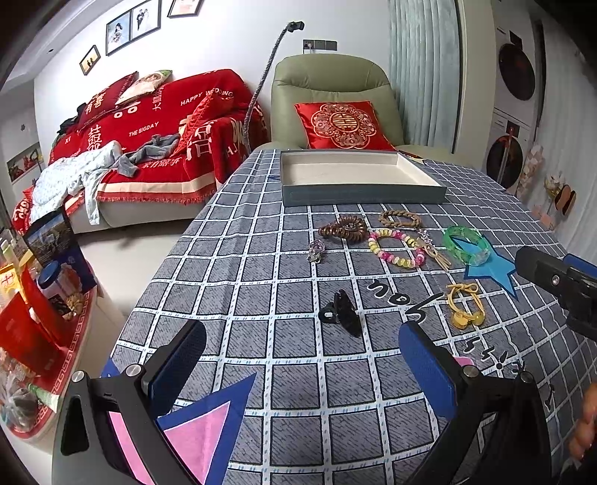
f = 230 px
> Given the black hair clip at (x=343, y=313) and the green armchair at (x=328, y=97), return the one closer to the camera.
The black hair clip
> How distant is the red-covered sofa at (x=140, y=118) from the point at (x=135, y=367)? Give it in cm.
About 197.2 cm
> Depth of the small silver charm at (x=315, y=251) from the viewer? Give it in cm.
About 25.5 cm
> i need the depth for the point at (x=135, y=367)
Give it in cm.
About 6.1 cm
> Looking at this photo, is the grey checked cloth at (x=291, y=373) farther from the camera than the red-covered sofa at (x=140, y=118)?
No
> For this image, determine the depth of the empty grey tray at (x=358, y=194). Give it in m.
About 0.337 m
